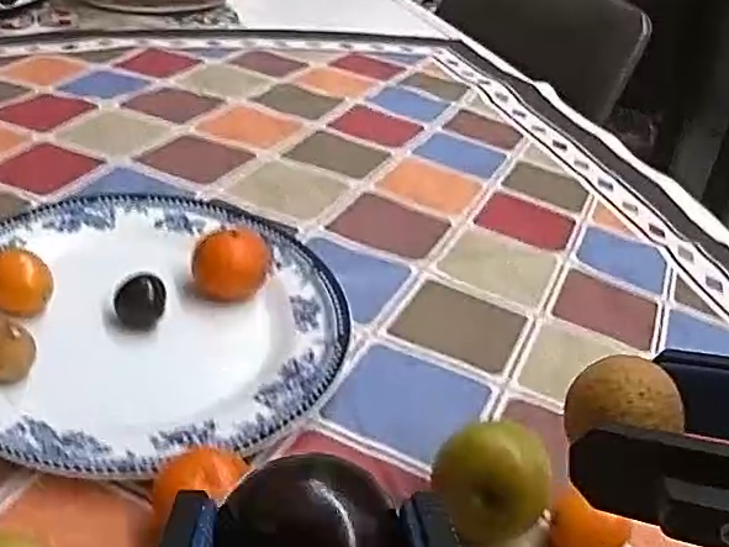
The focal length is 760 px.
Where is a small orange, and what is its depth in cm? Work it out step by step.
Location: (230, 264)
Edges: (191, 265), (269, 265)
Size in the image = 269 - 191 = 78 px
Physical size ~ 4.0 cm
Distance = focal length * physical size / size in the image = 760 * 4.0 / 78 = 39.0 cm
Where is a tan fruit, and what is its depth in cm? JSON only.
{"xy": [634, 393], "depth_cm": 14.5}
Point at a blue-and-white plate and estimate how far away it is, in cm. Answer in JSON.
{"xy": [106, 404], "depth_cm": 32.7}
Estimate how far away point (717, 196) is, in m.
1.517
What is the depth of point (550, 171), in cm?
60.5
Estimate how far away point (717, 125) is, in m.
1.522
